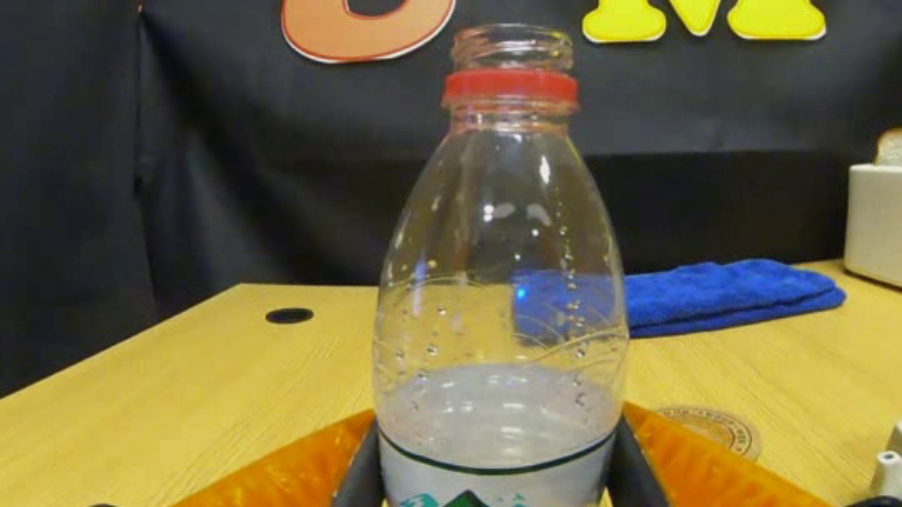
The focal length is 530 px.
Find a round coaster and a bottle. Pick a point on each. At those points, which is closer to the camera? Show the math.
Round coaster: pixel (711, 422), depth ≈ 26.3 cm
Bottle: pixel (502, 284), depth ≈ 9.3 cm
Comparison: 9.3 < 26.3
Closer: bottle
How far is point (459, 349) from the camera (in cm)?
9.2
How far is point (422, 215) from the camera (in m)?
0.099
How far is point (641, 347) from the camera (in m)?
0.403
